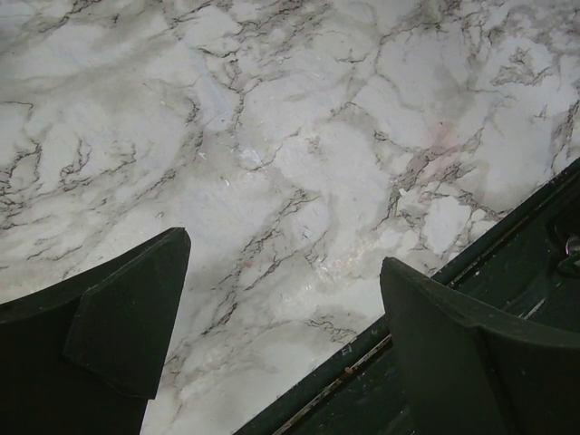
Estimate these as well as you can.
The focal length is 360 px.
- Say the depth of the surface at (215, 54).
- 26.6 cm
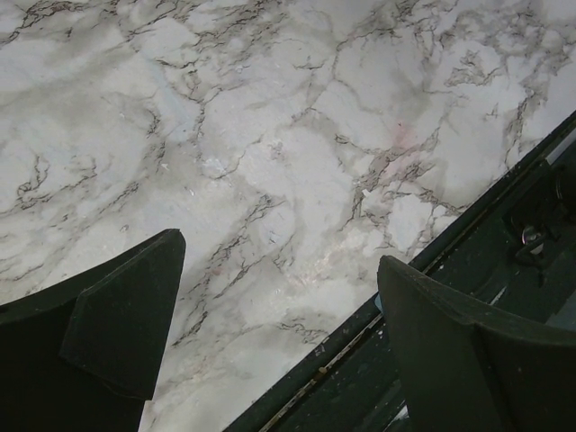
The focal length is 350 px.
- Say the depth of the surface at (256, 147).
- 27.8 cm
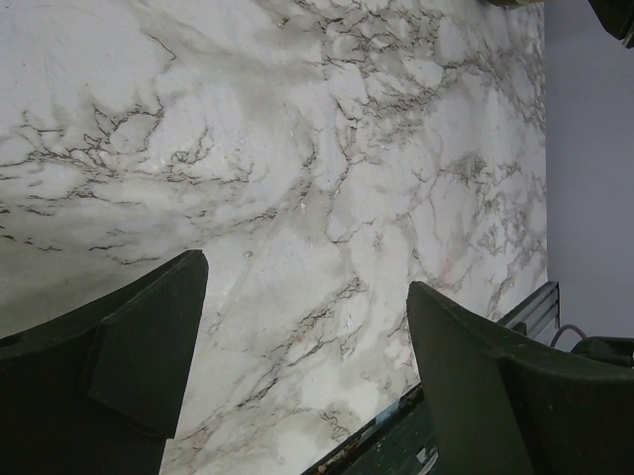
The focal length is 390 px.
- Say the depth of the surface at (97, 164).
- 15.9 cm
